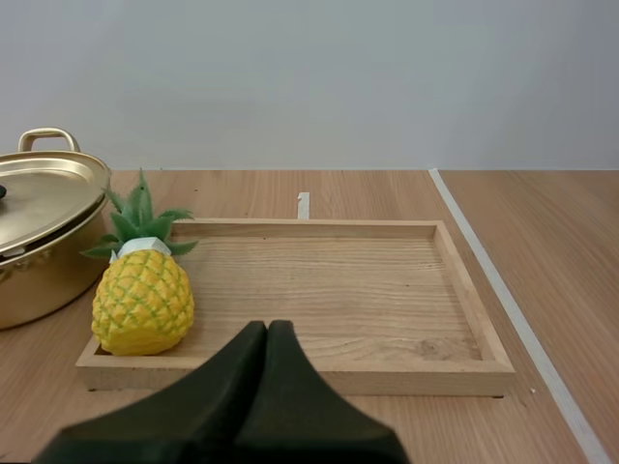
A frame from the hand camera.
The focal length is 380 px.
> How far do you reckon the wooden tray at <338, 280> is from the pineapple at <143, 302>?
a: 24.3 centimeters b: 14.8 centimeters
b
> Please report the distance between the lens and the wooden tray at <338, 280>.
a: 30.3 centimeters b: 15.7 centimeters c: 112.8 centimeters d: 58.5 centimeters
a
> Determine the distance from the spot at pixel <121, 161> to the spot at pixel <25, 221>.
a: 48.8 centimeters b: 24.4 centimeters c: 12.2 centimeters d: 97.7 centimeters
b
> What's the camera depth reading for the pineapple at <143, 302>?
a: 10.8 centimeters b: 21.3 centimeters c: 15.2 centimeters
b
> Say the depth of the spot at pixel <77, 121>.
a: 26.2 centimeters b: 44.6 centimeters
b
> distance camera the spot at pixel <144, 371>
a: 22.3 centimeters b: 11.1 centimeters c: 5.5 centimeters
a
